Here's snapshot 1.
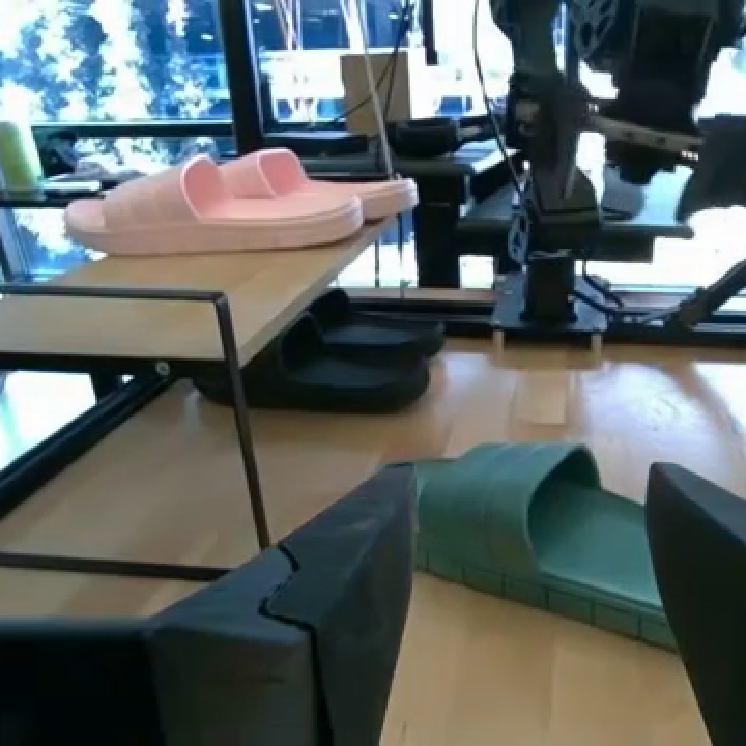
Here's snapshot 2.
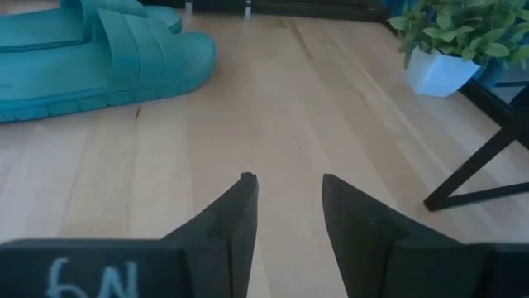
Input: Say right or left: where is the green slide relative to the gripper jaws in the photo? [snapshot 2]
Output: left
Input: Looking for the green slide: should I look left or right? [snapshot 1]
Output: right
